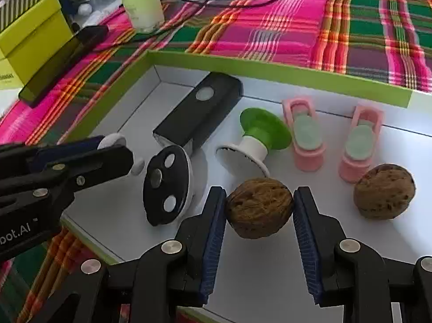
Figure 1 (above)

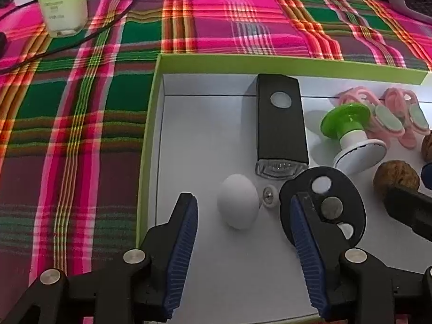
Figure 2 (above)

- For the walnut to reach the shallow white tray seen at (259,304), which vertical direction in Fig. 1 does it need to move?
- Down.
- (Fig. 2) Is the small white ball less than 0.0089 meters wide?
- No.
